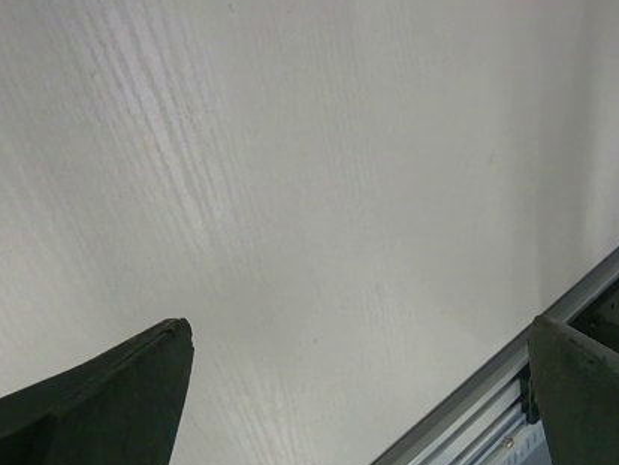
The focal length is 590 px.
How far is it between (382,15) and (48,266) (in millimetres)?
203

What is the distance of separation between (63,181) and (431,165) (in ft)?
0.71

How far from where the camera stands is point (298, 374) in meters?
0.34

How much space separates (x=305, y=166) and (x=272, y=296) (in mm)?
71

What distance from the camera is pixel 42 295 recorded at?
24.1cm

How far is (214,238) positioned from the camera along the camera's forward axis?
0.928ft

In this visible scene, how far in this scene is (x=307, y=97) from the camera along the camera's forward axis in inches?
11.59

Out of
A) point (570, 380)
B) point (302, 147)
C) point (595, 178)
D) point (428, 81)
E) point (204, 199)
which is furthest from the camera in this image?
point (595, 178)

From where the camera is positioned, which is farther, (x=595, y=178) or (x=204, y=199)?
(x=595, y=178)

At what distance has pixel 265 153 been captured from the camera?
0.945ft

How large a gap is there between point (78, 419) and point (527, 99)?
0.39 metres

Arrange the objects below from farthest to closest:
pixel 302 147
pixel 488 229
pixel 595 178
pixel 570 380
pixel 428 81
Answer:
pixel 595 178
pixel 488 229
pixel 428 81
pixel 302 147
pixel 570 380

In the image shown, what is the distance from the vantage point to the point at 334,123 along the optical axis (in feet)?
1.01

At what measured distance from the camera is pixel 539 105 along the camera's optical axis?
0.42m

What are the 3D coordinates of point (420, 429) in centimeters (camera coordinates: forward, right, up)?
(44.0, 8.6, -15.3)

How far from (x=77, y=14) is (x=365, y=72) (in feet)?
0.48

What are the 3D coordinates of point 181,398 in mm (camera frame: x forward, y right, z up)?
(144, -31, -41)

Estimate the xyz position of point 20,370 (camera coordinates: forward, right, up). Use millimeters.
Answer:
(243, -117, -56)

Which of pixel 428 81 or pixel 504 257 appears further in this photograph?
pixel 504 257

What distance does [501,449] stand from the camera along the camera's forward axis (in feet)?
1.73

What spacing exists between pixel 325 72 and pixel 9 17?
0.14 metres

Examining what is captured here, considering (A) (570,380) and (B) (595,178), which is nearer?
(A) (570,380)

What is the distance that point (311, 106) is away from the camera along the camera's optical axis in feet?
0.97
